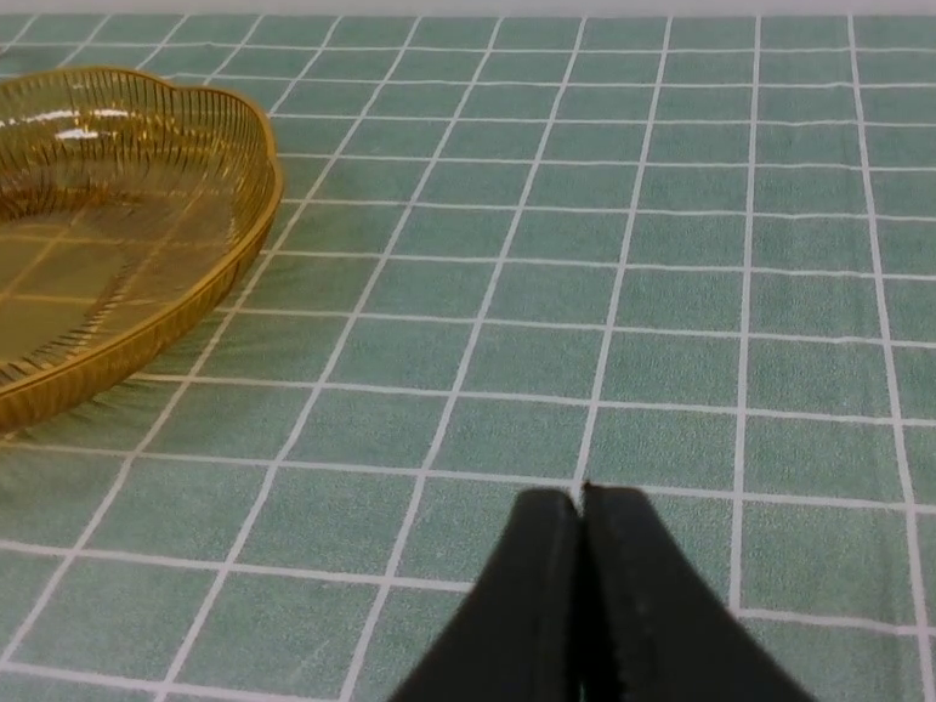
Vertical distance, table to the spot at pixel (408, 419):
0 cm
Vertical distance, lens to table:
25 cm
